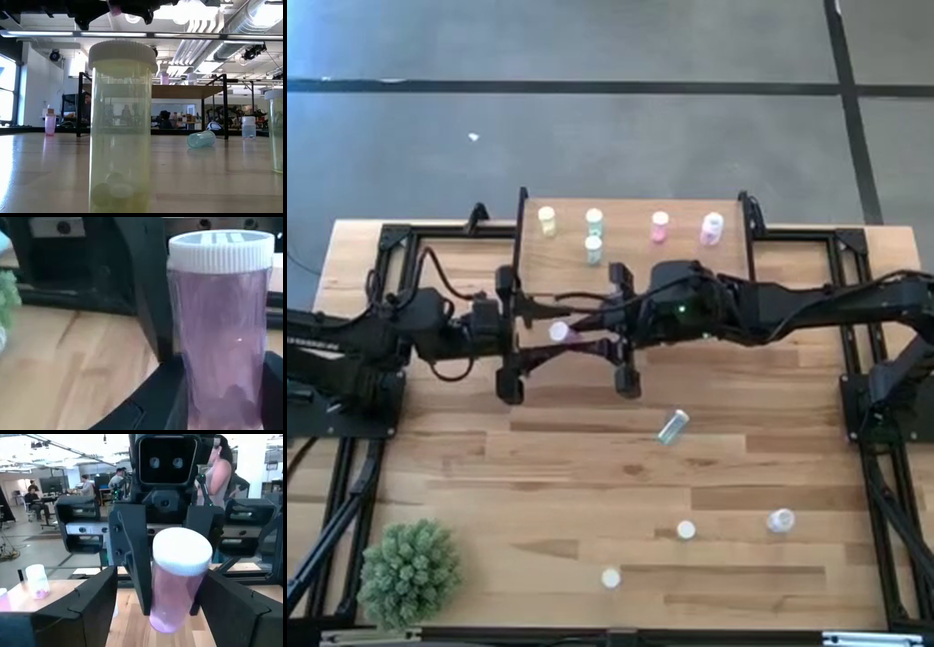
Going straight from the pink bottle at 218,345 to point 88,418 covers 36 cm.
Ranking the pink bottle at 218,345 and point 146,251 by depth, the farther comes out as point 146,251.
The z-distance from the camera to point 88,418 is 43 cm.
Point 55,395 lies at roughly 45 cm from the camera.
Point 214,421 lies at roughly 10 cm from the camera.
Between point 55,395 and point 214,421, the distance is 38 cm.
